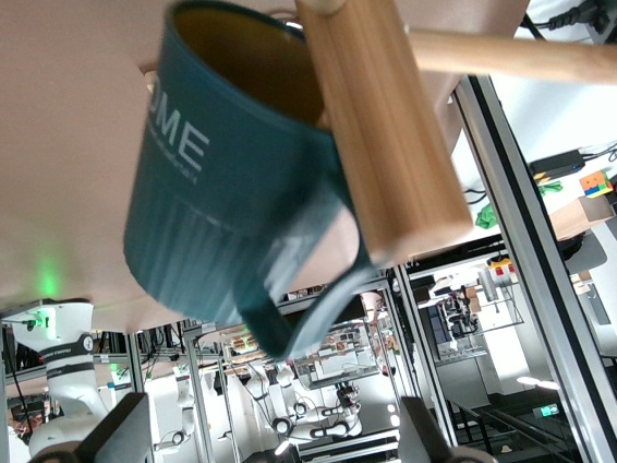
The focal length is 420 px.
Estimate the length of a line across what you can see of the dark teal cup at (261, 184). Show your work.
Real span ~ 10.8 cm
Endpoints: (236, 322), (290, 29)
Apparent span = sqrt((290 - 236)**2 + (322 - 29)**2) = 298 px
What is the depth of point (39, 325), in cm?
106.0
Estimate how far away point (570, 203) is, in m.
1.46
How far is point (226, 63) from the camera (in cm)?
14.6
